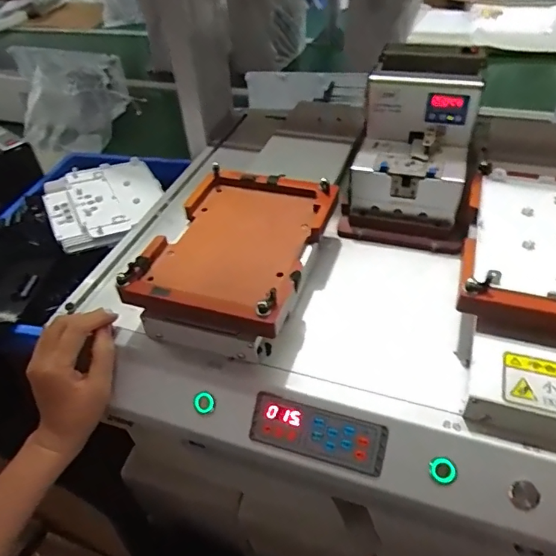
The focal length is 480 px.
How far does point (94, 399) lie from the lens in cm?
45.3

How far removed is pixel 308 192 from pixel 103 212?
360mm

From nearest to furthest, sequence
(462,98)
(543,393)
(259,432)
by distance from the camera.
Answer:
(543,393), (259,432), (462,98)

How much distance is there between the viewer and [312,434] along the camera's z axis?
1.351 ft

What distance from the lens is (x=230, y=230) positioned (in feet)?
1.725

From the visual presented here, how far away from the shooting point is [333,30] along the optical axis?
1.687 meters

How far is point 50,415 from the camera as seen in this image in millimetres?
445

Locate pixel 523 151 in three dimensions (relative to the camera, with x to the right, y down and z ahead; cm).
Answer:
(34.1, -17.6, 66.9)

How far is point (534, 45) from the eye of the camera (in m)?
1.341

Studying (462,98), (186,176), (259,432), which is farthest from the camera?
(186,176)

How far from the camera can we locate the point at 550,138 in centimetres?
66.5

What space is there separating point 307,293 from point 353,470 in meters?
0.182

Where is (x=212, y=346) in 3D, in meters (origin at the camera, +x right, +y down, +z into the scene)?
(-0.063, 0.065, 0.457)

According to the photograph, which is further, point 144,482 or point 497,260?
point 144,482

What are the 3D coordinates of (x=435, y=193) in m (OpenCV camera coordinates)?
(0.176, -0.094, 0.538)

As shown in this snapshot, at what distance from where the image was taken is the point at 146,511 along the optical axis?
78.6 centimetres

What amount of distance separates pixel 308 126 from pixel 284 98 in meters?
0.428

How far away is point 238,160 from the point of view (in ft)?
2.347

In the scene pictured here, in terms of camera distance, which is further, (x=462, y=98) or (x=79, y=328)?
(x=462, y=98)

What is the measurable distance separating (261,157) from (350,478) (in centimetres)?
46.6

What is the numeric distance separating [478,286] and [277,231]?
0.709 feet

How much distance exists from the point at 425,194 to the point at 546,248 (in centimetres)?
14.1

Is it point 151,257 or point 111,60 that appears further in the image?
point 111,60
